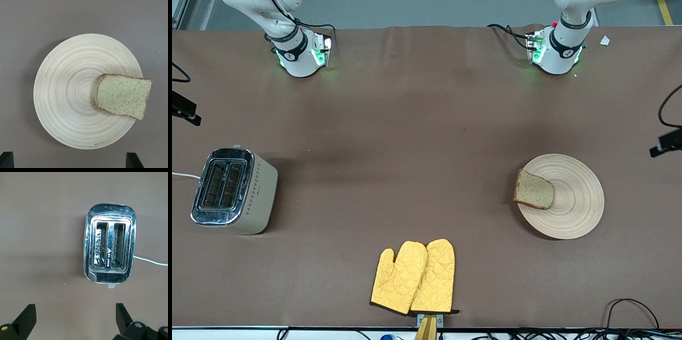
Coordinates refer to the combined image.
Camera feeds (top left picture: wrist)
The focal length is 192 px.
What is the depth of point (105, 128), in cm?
53.0
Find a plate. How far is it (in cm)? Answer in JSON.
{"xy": [70, 94], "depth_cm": 50.4}
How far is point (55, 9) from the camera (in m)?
0.477
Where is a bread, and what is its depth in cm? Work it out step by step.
Pixel: (123, 95)
Endpoints: (95, 88), (147, 100)
Size in pixels = sqrt((147 - 95)^2 + (100 - 88)^2) = 53 px
Actual size ≈ 14.1 cm
Distance = focal length * actual size / size in pixels = 192 * 14.1 / 53 = 51.1 cm
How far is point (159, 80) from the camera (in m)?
0.597
